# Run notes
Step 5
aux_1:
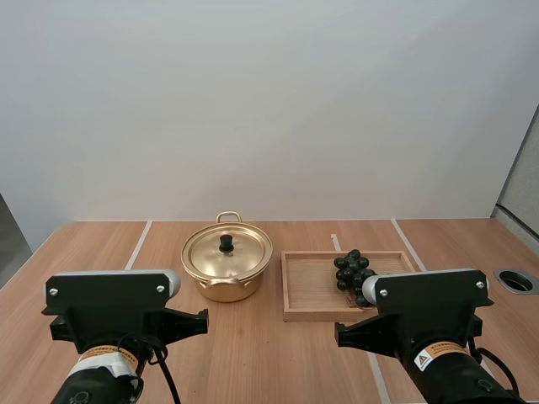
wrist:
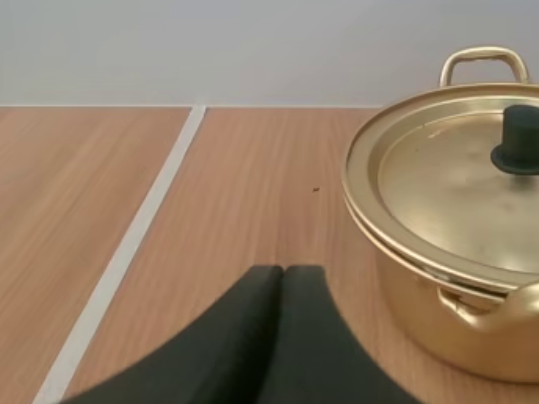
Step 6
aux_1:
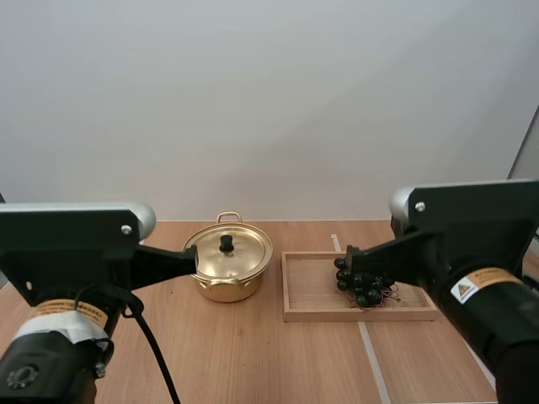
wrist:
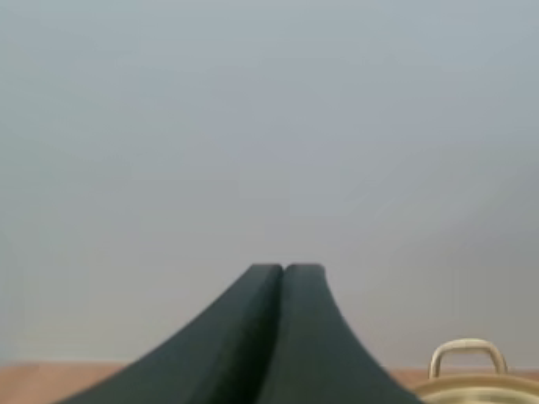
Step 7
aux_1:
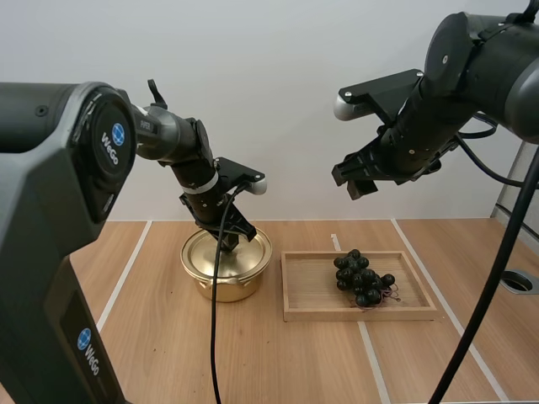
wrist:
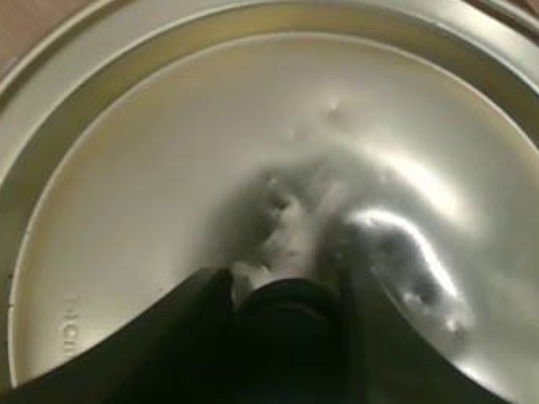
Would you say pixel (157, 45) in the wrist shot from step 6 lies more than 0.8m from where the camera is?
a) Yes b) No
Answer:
b
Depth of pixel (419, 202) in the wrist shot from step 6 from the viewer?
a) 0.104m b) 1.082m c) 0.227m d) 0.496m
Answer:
d
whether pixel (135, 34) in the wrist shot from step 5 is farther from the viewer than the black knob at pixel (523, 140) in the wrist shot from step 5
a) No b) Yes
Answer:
b
